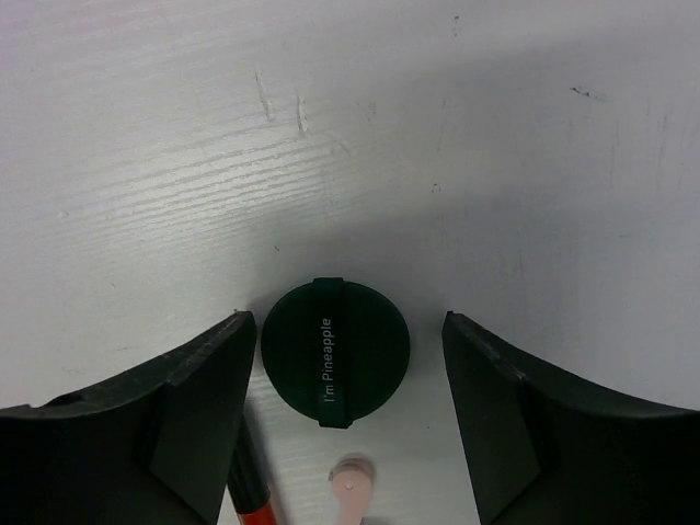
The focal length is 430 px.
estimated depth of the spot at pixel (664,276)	150 millimetres
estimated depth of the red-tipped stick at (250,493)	156 millimetres
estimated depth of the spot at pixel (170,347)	154 millimetres
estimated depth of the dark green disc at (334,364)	144 millimetres
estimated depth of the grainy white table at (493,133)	139 millimetres
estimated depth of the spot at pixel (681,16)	133 millimetres
